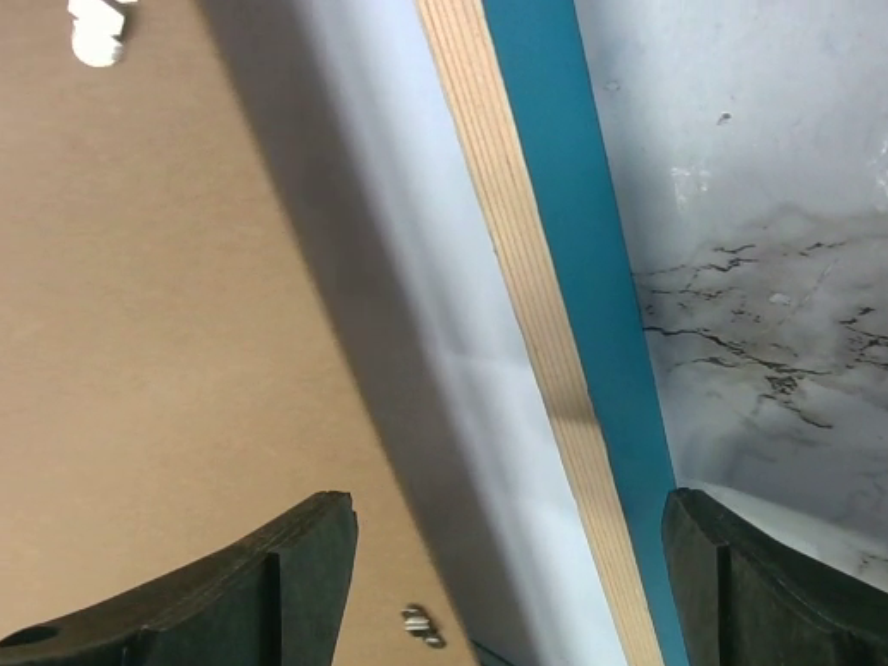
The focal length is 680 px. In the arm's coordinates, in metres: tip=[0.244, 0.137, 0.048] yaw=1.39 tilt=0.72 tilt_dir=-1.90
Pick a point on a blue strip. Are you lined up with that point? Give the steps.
Blue strip: at (538, 42)
Going straight down, the gripper lands at: (552, 464)
Gap right in the image ≈ -0.011 m
Gap up in the image ≈ 0.085 m
Image right, in the arm's axes = (cos(yaw), sin(yaw)) = (cos(1.39), sin(1.39)) = (0.180, 0.984)
Image up, in the arm's axes = (-sin(yaw), cos(yaw)) = (-0.984, 0.180)
Move = gap right × image right + gap up × image up = -0.011 × (0.180, 0.984) + 0.085 × (-0.984, 0.180) = (-0.086, 0.004) m
Goal = tip + move = (0.244, 0.137) + (-0.086, 0.004) = (0.158, 0.141) m
Length of the move = √((-0.086)² + 0.004²) = 0.086 m
Lined up (within 0.02 m)? 0.086 ≥ 0.02, so no
